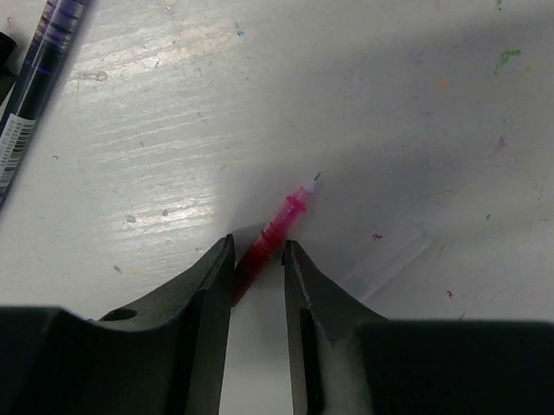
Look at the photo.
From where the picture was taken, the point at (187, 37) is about 12.8 cm away.
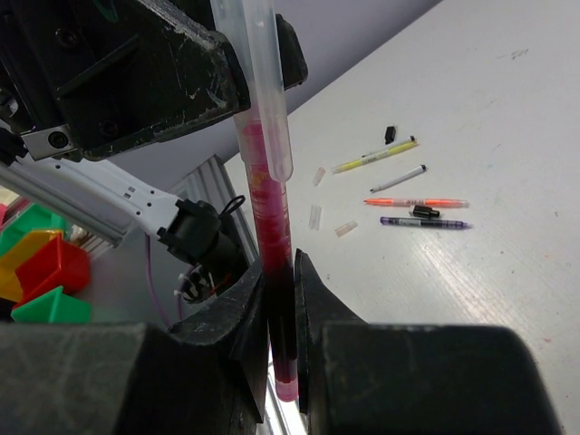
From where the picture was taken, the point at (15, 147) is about 41.6 cm away.
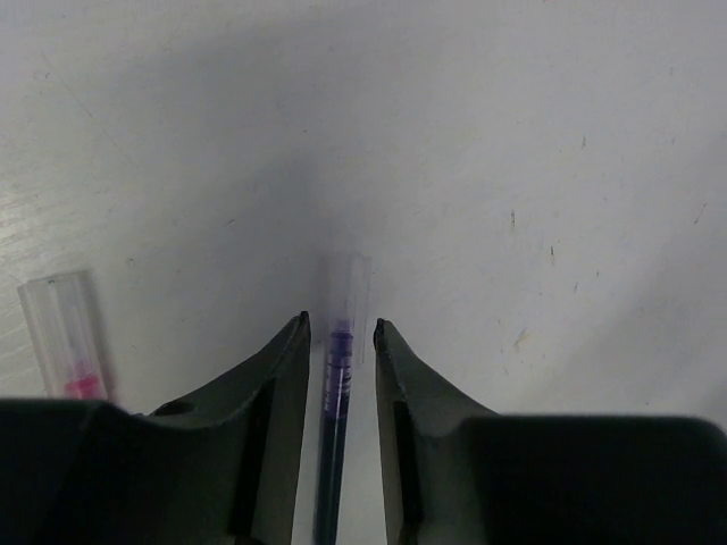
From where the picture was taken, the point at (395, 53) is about 16.4 cm away.
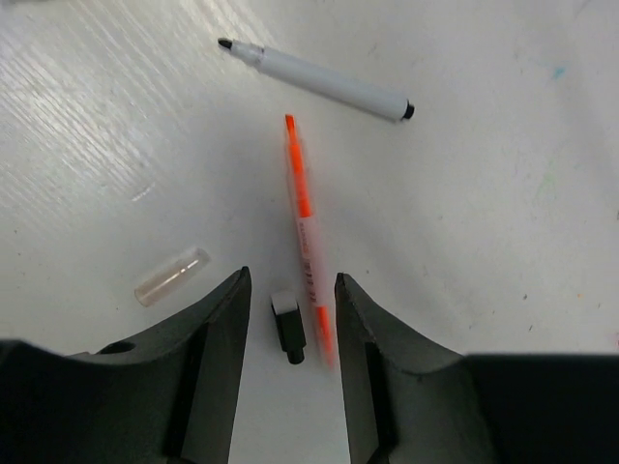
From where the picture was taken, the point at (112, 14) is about 13.9 cm away.
